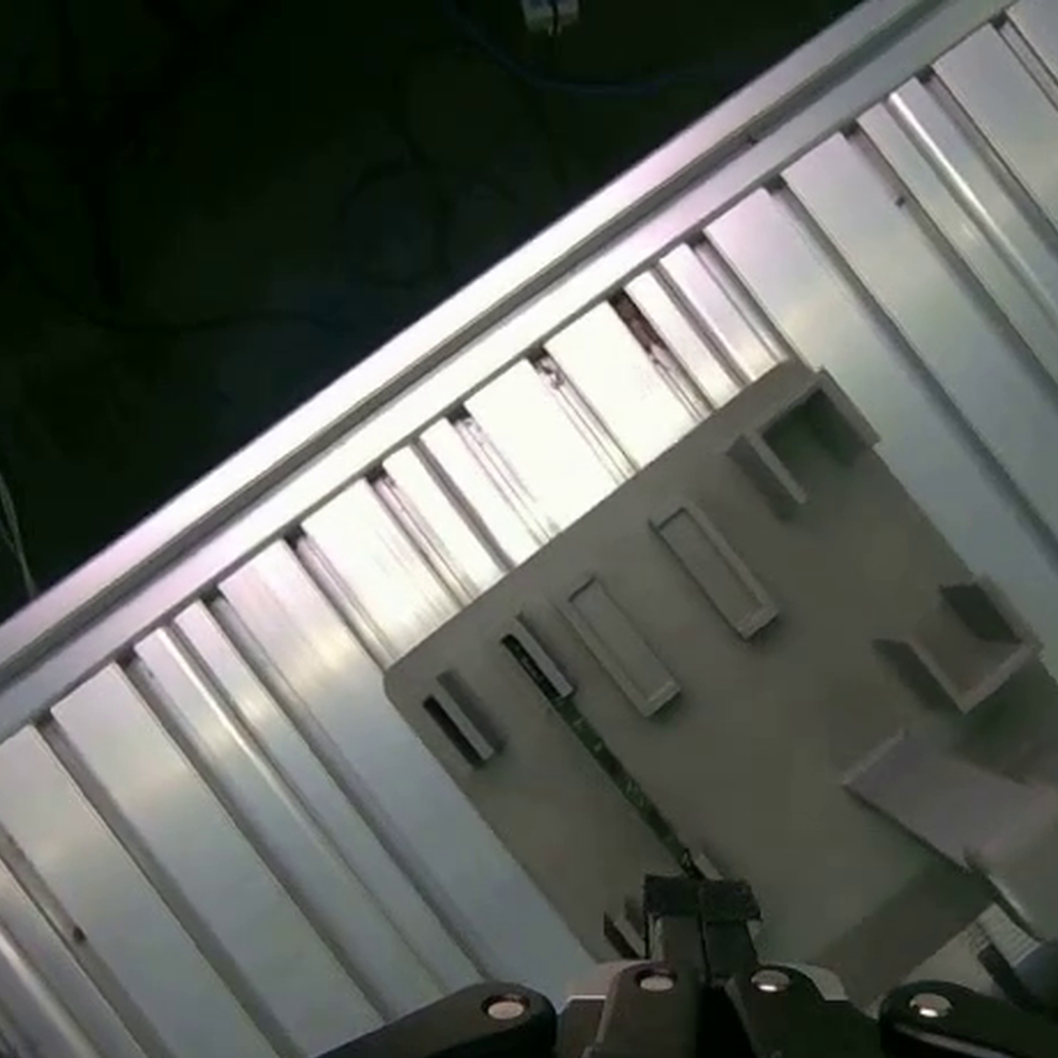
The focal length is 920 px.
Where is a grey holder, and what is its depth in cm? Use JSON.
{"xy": [1043, 854], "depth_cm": 21.6}
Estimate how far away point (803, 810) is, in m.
0.351
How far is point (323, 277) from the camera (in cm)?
116.2
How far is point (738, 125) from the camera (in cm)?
36.7
